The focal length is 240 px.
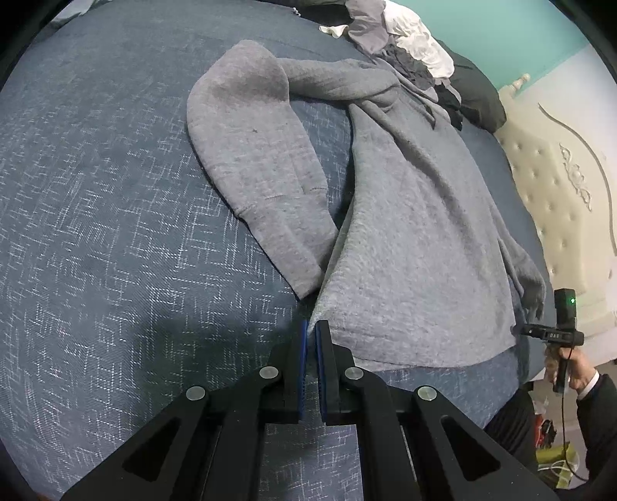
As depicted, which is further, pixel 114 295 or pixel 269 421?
pixel 114 295

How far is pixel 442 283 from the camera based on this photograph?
24.6 cm

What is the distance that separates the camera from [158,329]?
0.114 meters

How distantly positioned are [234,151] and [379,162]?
0.525 ft

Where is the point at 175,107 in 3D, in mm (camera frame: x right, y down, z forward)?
(-127, -147, 162)

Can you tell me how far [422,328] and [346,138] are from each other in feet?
0.735

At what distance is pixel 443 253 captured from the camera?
0.860ft

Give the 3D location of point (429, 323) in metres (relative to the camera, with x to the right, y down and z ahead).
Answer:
(0.120, 0.061, 0.213)

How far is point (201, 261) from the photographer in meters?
0.139

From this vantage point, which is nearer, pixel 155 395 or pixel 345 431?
pixel 155 395

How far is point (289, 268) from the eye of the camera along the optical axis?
0.532 ft

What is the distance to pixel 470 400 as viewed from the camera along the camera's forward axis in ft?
0.768

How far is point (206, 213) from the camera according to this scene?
15.0cm

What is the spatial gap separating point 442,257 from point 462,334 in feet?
0.335

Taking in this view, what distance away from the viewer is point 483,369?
0.265 m

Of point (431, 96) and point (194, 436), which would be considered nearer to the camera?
point (194, 436)

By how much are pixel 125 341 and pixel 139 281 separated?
0.038 m
